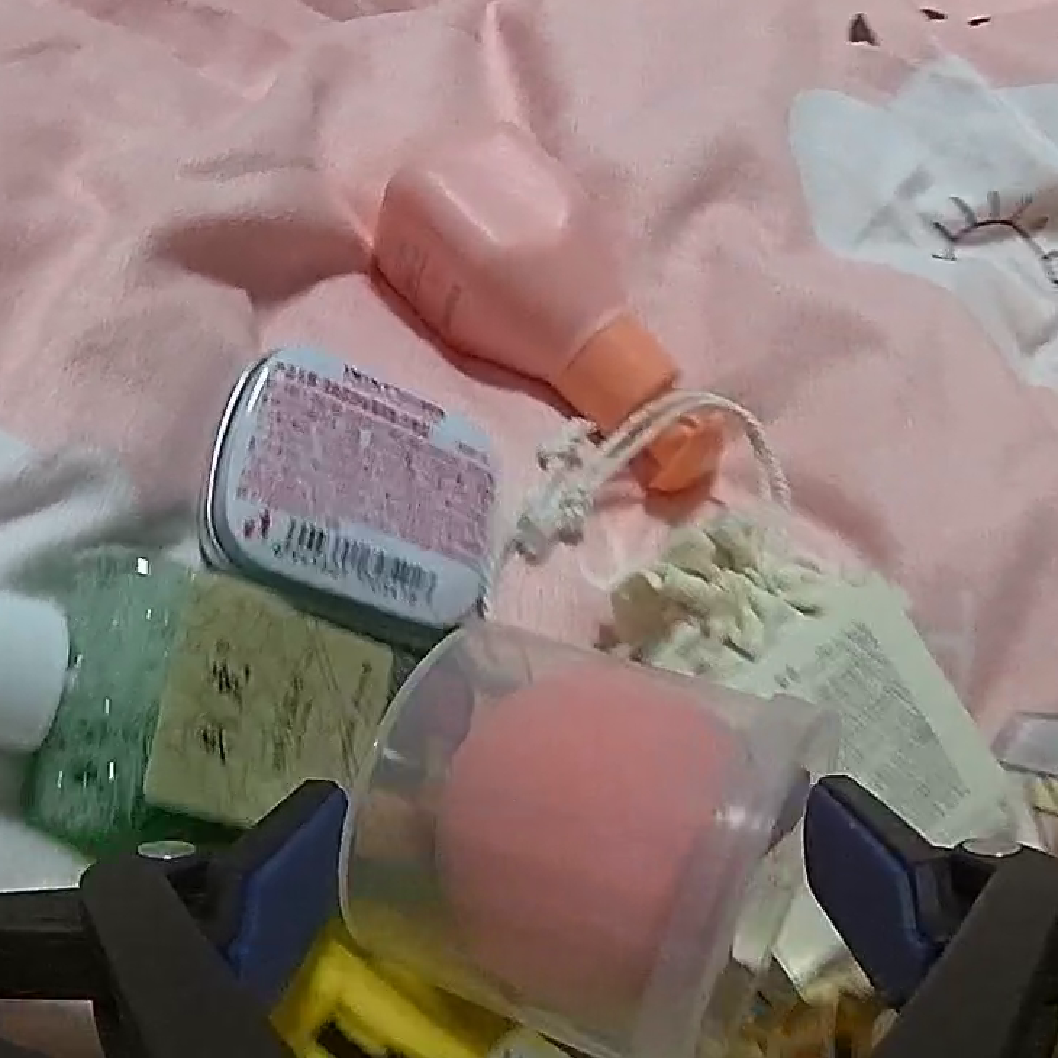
Query: Hey, quick one: which is bigger in the real world, the pink bottle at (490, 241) or the pink sponge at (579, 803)?
Result: the pink bottle
Query: To get to the orange cap at (619, 371), which way along the depth axis does the pink sponge move, closer to the camera or farther from it?
Result: farther
Query: Compared with the orange cap at (619, 371), is the pink sponge down or up in the picture?
Result: down
Query: When the pink sponge is moved over to the pink bottle, does it end up farther from the camera or closer to it?
Result: farther
